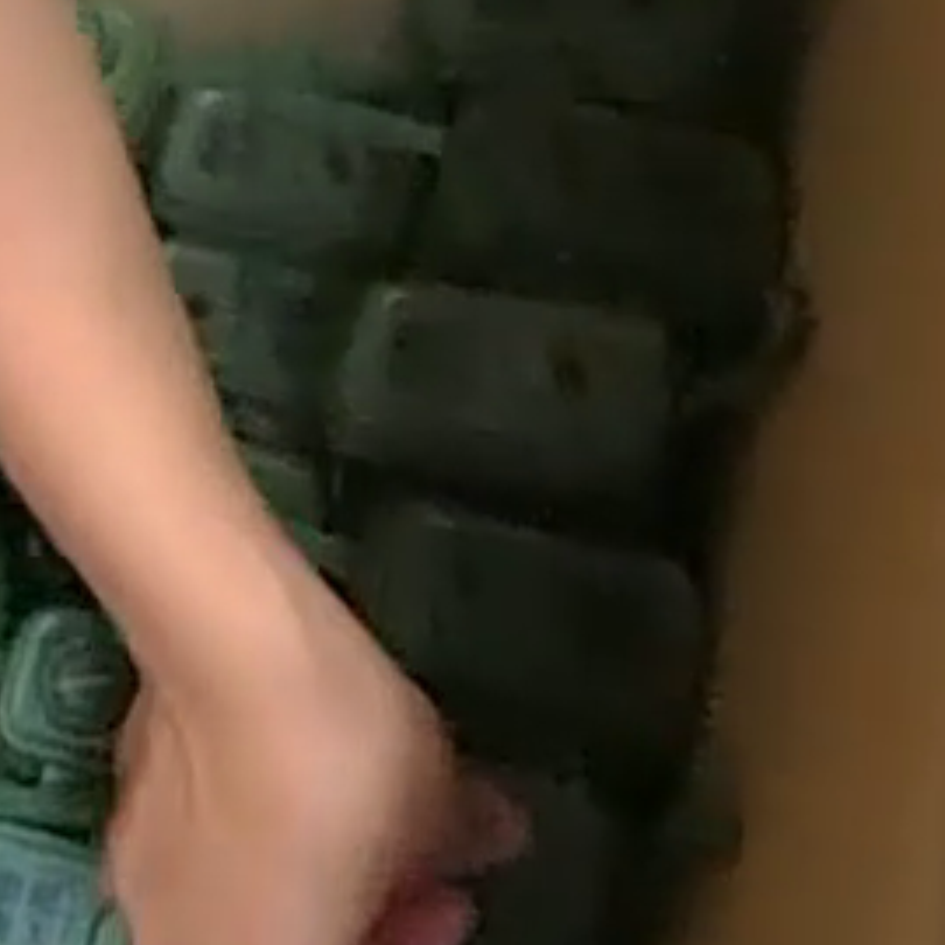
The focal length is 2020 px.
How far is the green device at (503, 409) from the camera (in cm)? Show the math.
Edge pixels: (334, 377), (677, 422)
True span: about 8.7 cm
Span in pixels = sqrt((677 - 334)^2 + (422 - 377)^2) = 346 px
Depth = focal length * true span / span in pixels = 2020 * 8.7 / 346 = 50.8 cm
